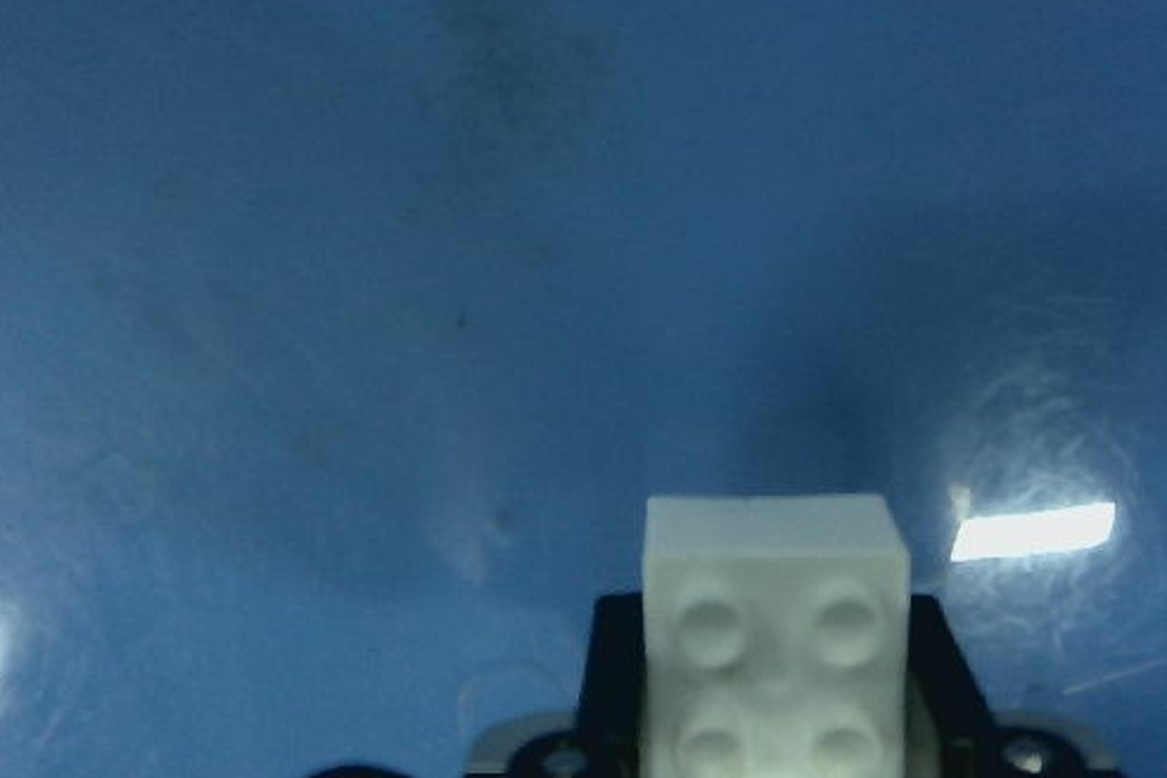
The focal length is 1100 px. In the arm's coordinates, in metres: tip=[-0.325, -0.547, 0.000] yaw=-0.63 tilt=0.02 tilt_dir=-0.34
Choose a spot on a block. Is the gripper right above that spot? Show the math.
Block: pixel (772, 596)
Going straight down, the gripper lands at: (776, 651)
Error right in the image ≈ -0.002 m
Error up in the image ≈ 0.017 m
Image right, in the arm's axes = (cos(yaw), sin(yaw)) = (cos(-0.63), sin(-0.63)) = (0.808, -0.589)
Image up, in the arm's axes = (-sin(yaw), cos(yaw)) = (0.589, 0.808)
Move = error right × image right + error up × image up = -0.002 × (0.808, -0.589) + 0.017 × (0.589, 0.808) = (0.008, 0.015) m
Goal = tip + move = (-0.325, -0.547) + (0.008, 0.015) = (-0.317, -0.532) m
Distance to move = √(0.008² + 0.015²) = 0.017 m
Lined up (within 0.02 m)? 0.017 < 0.02, so yes
